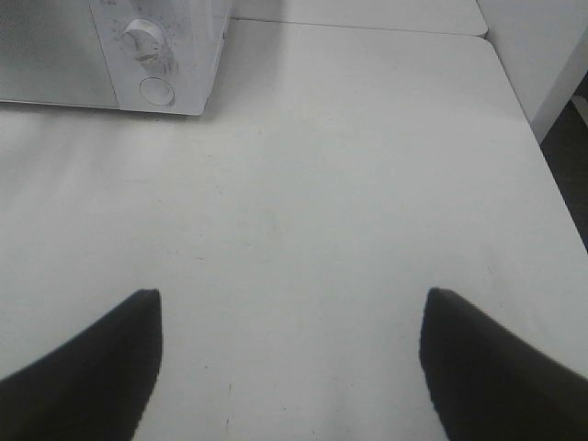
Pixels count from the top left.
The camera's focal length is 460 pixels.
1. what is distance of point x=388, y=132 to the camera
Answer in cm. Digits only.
54.1
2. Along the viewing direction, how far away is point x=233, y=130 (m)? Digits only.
0.527
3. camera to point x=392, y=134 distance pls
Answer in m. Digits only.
0.539
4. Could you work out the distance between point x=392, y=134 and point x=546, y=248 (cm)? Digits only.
20.0
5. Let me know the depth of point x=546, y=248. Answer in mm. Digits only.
445
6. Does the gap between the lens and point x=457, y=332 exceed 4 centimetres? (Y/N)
Y
